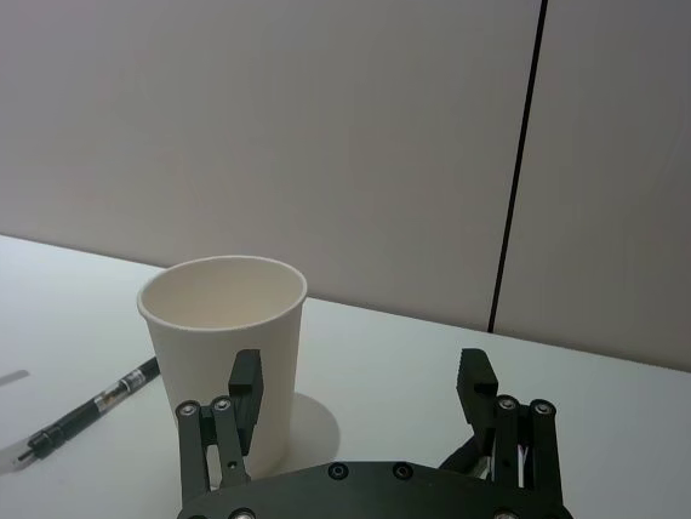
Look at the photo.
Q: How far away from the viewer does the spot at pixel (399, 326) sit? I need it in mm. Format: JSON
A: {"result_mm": 439}
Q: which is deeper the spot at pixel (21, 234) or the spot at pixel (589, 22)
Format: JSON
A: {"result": "spot at pixel (21, 234)"}
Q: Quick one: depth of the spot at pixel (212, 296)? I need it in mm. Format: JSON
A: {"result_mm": 297}
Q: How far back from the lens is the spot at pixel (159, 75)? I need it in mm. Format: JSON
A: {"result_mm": 454}
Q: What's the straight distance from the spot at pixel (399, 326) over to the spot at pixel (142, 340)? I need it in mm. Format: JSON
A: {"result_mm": 228}
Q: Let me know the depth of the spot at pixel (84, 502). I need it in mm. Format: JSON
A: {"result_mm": 255}
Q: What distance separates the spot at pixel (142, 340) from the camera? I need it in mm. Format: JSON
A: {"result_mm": 406}
